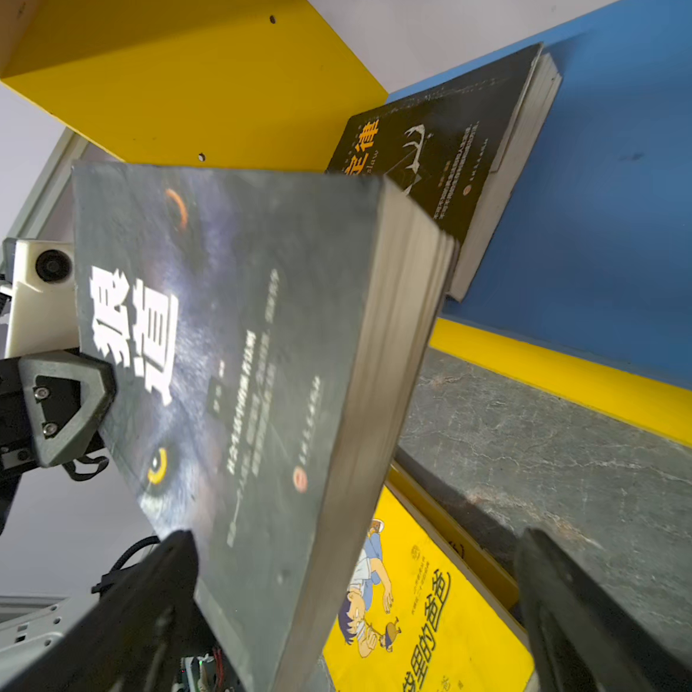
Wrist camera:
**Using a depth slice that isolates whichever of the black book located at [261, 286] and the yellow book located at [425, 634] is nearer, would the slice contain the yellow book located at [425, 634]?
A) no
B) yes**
A) no

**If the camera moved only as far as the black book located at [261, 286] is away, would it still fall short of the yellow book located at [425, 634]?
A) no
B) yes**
B) yes

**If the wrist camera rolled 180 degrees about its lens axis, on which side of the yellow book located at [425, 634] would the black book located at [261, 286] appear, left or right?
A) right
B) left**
A) right

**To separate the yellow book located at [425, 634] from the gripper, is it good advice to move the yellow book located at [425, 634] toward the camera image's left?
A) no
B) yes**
A) no

